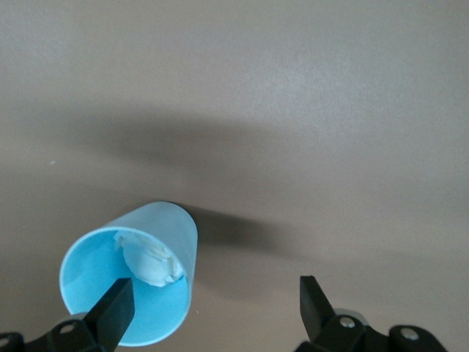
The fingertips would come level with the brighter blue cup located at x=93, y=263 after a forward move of 3.0 cm.
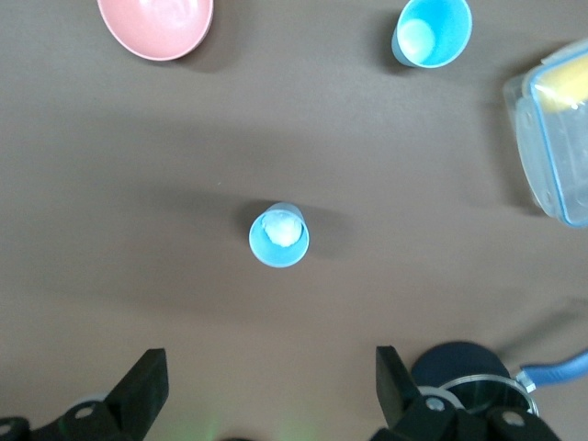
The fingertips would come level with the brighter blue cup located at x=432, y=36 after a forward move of 30.0 cm.
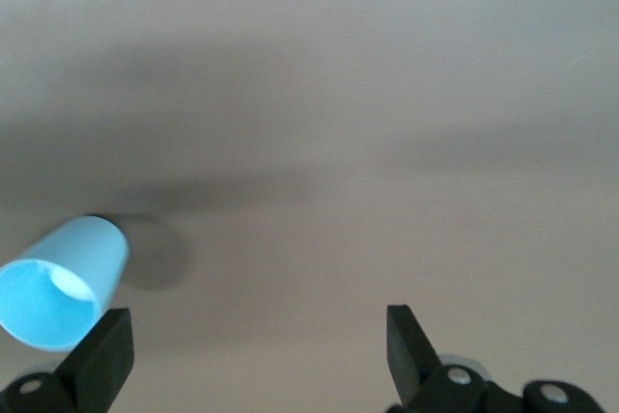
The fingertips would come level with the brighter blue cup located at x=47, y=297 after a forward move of 14.9 cm.
